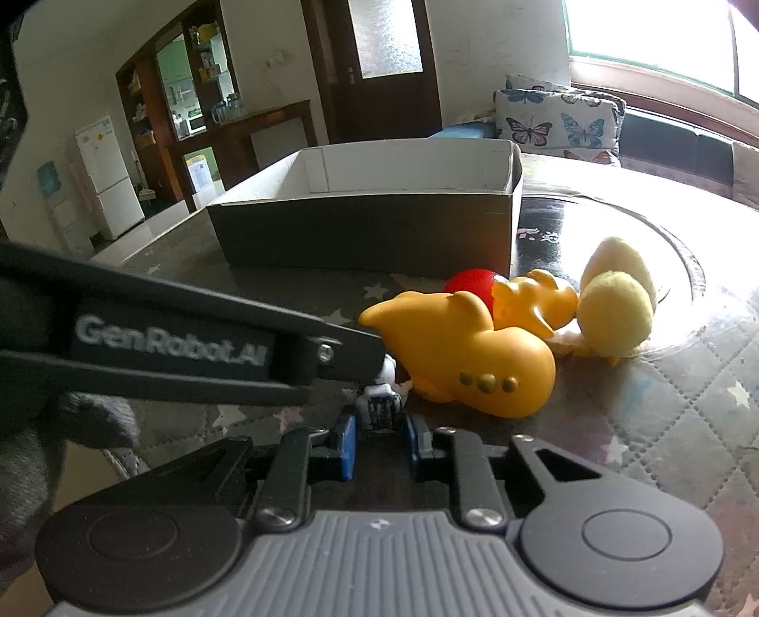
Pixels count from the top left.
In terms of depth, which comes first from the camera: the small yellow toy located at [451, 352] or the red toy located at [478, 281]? The small yellow toy
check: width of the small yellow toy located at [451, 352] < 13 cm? Yes
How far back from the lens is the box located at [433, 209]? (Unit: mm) 232 mm
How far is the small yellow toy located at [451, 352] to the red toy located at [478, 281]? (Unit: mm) 76 mm
